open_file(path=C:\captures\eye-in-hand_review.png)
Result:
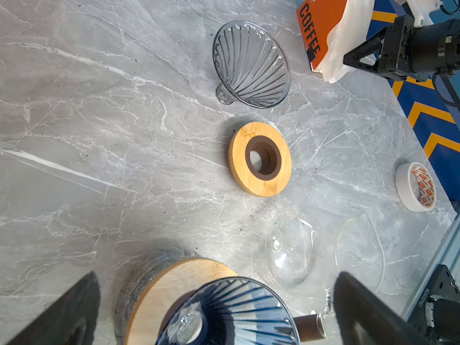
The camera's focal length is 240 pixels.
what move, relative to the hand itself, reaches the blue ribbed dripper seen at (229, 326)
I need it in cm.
Right 1 centimeter, down 11 centimeters and forward 5 centimeters.
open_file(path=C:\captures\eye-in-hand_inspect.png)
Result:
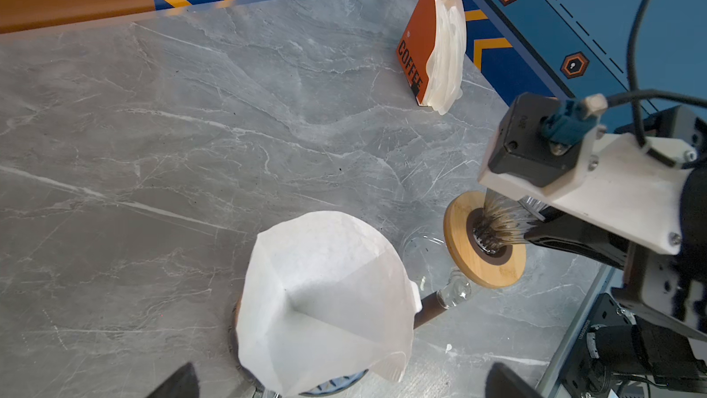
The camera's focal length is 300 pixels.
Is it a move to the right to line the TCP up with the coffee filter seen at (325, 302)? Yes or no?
No.
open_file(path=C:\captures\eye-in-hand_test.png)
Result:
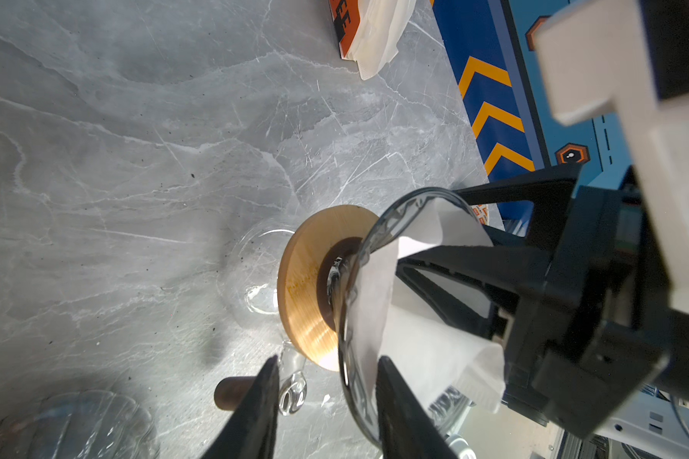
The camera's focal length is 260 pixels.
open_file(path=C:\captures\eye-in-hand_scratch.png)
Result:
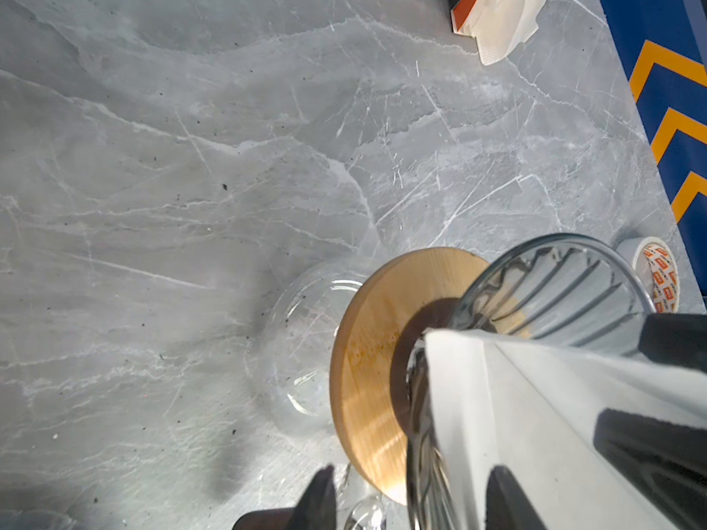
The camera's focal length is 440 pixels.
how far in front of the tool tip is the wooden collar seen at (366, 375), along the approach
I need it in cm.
6 centimeters.
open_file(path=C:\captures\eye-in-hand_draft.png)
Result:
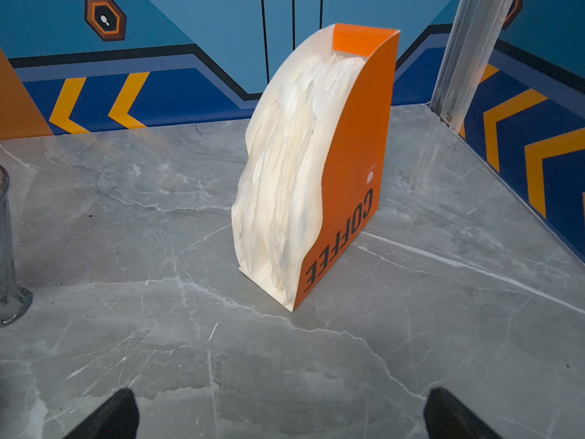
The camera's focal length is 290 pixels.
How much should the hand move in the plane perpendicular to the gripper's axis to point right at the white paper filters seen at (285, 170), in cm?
Right 0 centimeters and up 5 centimeters.
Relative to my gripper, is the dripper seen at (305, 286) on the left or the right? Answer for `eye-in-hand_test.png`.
Left.
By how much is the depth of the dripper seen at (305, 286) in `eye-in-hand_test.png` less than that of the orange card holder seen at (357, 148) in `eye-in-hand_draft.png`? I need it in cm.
3 centimeters.
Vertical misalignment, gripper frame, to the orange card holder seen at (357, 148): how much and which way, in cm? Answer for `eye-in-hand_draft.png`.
Up 5 centimeters.
